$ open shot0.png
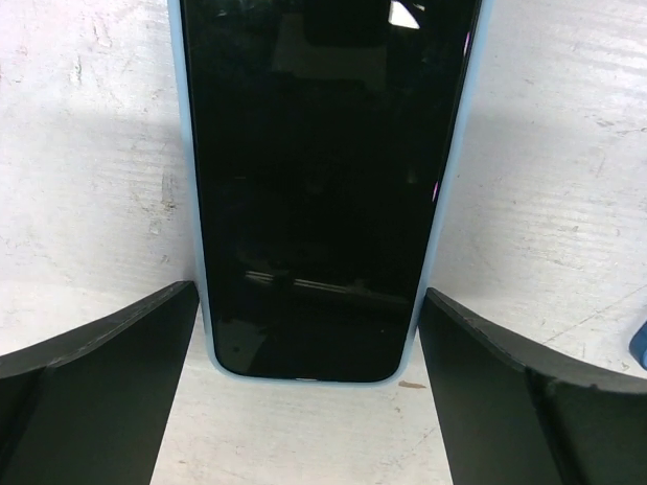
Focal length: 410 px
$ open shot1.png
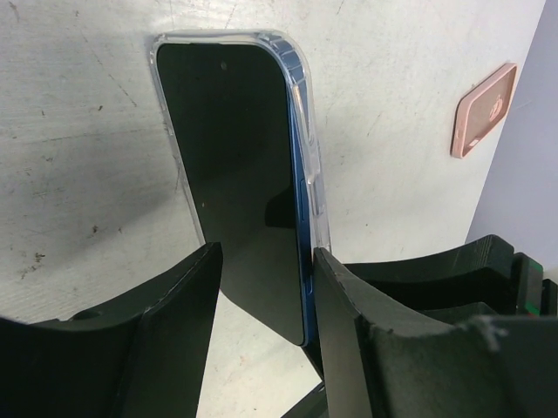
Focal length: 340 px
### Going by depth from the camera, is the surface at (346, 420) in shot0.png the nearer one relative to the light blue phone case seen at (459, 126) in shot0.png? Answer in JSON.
{"estimate": false}

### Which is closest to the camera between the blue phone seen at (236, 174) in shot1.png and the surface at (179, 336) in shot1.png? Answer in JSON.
{"estimate": "surface at (179, 336) in shot1.png"}

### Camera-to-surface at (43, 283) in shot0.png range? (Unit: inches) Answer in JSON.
{"estimate_in": 5.9}

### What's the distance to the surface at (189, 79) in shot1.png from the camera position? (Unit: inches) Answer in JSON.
{"estimate_in": 5.2}

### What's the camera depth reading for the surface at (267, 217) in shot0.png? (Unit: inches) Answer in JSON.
{"estimate_in": 4.9}

